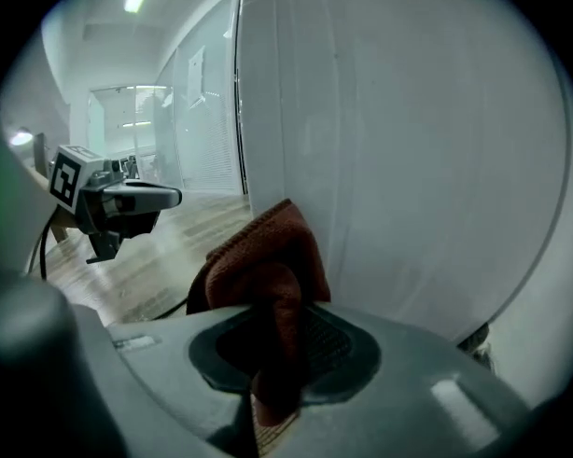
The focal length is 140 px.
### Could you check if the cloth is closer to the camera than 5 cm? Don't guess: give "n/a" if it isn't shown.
Nope

